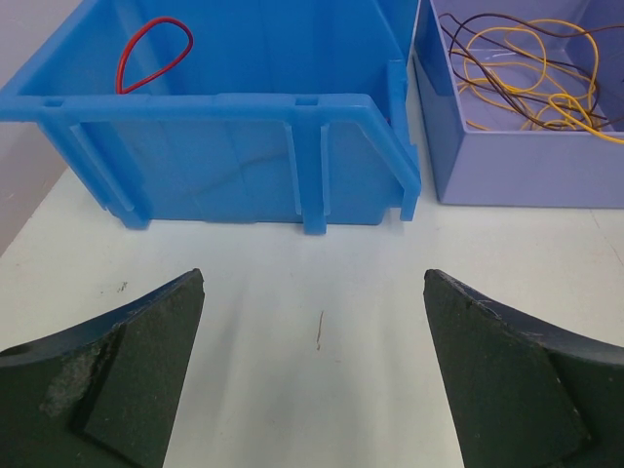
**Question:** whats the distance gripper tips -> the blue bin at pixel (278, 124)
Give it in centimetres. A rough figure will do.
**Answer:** 9 cm

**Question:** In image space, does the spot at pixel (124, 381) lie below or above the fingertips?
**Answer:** Below

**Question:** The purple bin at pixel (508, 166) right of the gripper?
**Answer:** Yes

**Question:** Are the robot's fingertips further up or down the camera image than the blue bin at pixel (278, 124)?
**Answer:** Down

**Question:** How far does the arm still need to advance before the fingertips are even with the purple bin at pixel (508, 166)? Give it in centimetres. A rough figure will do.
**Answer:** 12 cm

